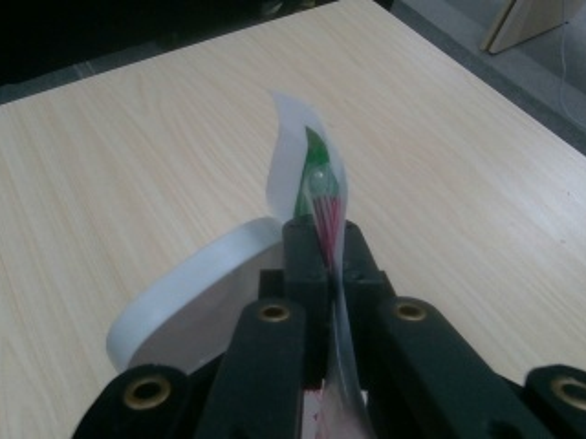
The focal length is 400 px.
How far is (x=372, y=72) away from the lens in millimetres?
450

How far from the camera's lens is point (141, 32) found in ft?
2.19

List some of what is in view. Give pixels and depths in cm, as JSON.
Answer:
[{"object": "white strip", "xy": [195, 284], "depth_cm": 11.0}]

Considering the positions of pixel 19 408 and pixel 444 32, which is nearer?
pixel 19 408

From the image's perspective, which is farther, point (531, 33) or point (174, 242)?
point (531, 33)

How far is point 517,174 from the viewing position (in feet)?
1.28

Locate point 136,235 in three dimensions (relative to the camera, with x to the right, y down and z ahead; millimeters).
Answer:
(-125, 12, 313)

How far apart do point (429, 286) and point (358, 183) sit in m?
0.11

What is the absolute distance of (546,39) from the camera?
5.342ft

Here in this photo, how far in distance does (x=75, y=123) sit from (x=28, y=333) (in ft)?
0.66

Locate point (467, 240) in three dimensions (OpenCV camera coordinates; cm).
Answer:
(14.8, 1.8, 34.2)

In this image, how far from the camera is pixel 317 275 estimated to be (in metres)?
0.08

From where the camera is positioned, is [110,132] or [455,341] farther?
[110,132]

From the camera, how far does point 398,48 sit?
0.48m

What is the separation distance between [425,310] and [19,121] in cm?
42.1

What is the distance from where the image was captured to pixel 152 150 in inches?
14.20

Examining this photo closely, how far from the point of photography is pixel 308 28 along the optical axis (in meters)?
0.48

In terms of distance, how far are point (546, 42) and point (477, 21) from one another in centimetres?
28.2
